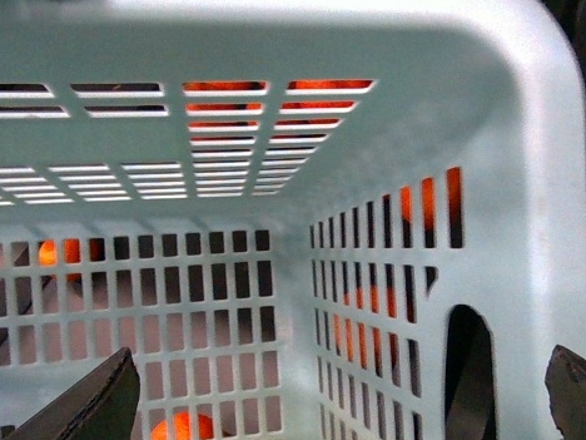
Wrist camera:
In the real scene, point (204,77) and the basket seen at (515,93) are separated by 81 millimetres, point to point.
Between point (440,360) and point (54,147), the distance is 160 millimetres.
In camera coordinates, the basket seen at (515,93) has a depth of 131 millimetres.
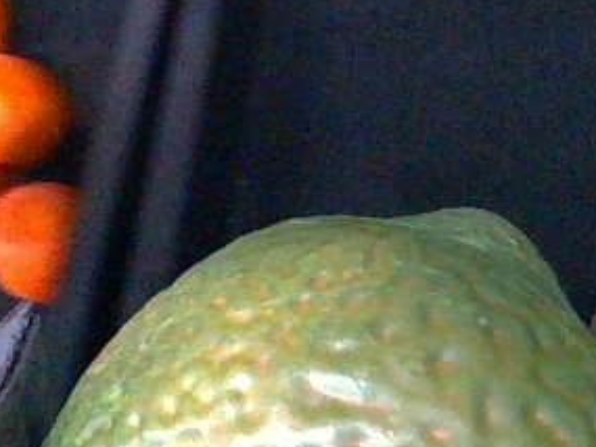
In the real scene, point (264,429) and the avocado seen at (352,443) are separated by 7 millimetres, point to point.
Between point (70,253) and point (84,410), the distance is 395 millimetres.
In camera coordinates, the avocado seen at (352,443) has a depth of 69 millimetres.
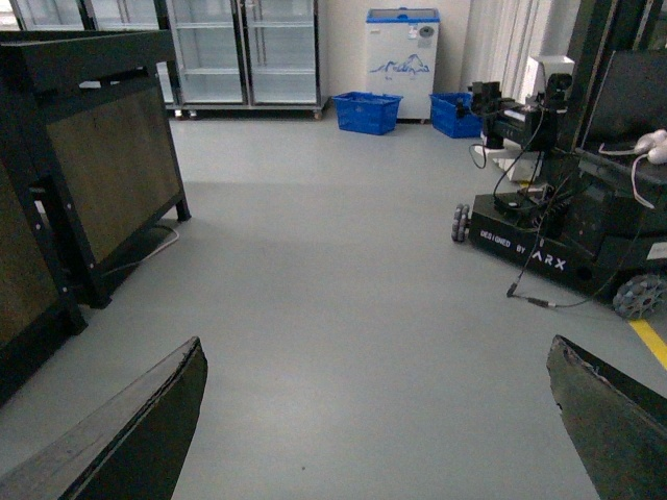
In the real scene, point (643,469) and point (620,428) are separated by 7 millimetres, point to point.
Between point (193,359) and point (603,229), the distance is 1195 millimetres.
In camera coordinates, point (639,394) has a depth of 77 millimetres.
